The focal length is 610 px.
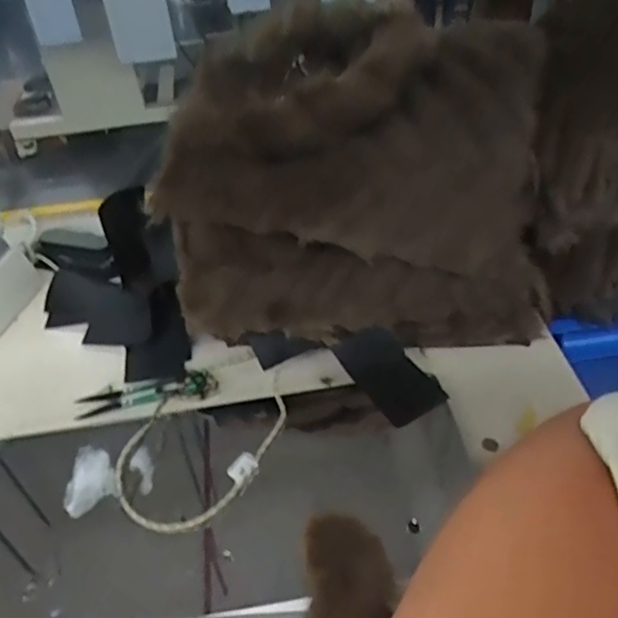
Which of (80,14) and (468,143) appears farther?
(80,14)

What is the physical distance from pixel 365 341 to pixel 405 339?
42 millimetres

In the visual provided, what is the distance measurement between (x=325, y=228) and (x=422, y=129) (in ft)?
0.350

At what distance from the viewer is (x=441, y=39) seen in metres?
0.432

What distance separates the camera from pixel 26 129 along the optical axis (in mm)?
2510

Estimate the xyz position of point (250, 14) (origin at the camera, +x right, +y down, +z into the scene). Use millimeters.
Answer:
(-226, -1135, 2336)

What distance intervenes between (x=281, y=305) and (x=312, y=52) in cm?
19.8

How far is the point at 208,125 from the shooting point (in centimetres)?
44.6

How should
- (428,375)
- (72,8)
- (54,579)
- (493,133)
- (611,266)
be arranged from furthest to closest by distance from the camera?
(72,8)
(611,266)
(428,375)
(493,133)
(54,579)

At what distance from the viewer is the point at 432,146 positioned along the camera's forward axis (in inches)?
17.36

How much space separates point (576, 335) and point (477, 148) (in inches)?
10.39

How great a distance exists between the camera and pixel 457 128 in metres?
0.434

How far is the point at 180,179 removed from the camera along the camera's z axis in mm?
434

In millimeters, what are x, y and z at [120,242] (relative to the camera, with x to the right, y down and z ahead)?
(-165, -59, 531)

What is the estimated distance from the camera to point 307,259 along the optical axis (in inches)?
17.14

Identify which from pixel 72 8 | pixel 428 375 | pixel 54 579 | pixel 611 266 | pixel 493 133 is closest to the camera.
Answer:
pixel 54 579

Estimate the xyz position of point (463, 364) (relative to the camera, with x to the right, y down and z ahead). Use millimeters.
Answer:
(127, 45, 498)

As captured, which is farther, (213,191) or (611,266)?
(611,266)

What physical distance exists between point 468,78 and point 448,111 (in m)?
0.027

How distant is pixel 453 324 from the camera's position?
1.582 feet

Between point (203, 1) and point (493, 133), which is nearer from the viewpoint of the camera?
point (493, 133)

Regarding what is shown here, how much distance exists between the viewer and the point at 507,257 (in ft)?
1.522

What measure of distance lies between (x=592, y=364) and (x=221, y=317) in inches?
15.95
